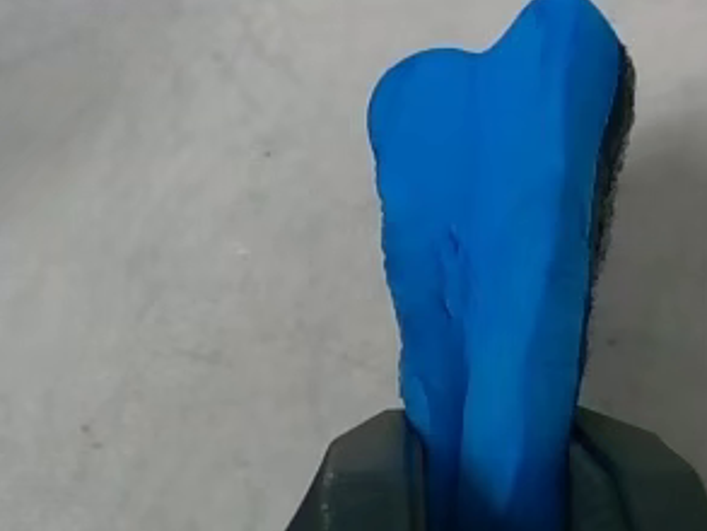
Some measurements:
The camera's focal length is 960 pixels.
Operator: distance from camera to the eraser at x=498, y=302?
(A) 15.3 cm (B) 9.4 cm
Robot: B
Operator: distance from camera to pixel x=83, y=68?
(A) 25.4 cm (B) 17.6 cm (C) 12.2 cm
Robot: B
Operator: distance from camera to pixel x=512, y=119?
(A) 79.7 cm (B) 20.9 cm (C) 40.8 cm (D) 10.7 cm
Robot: D
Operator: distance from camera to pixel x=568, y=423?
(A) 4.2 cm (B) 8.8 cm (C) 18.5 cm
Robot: B
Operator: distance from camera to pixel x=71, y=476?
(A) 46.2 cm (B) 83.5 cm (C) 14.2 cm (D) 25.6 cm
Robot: C
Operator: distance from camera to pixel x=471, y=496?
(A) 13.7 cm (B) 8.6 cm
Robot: B
